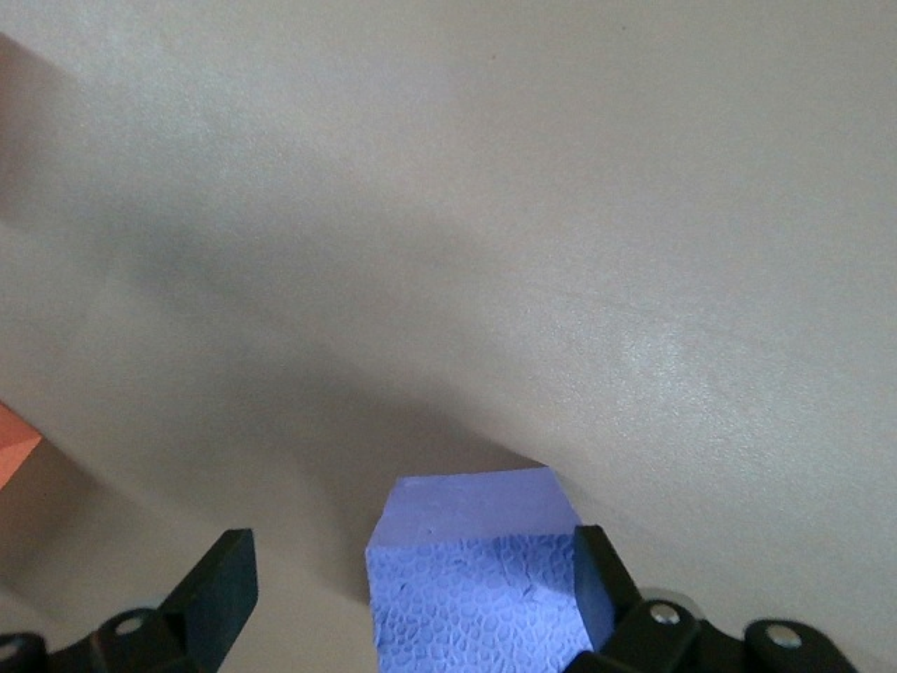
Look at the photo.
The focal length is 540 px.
Am I, at my fingertips, closer than 1 cm to the loose purple block at pixel x=477, y=568? Return JSON.
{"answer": false}
